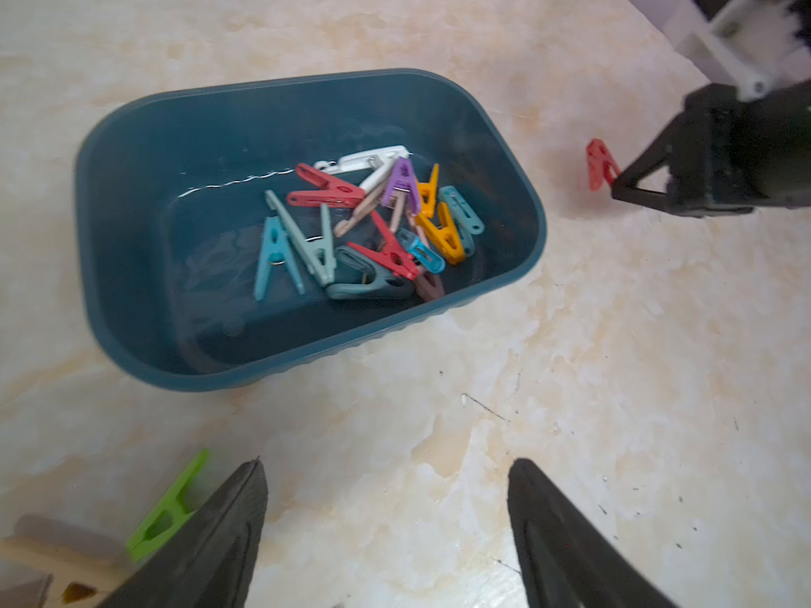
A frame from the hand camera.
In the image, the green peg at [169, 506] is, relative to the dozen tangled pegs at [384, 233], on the left.
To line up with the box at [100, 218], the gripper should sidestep left.
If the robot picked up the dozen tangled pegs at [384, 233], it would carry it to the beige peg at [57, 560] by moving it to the left in the frame.
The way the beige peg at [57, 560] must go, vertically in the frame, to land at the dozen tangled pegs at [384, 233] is up.
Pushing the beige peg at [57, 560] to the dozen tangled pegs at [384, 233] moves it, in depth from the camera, farther
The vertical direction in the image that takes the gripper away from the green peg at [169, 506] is up.
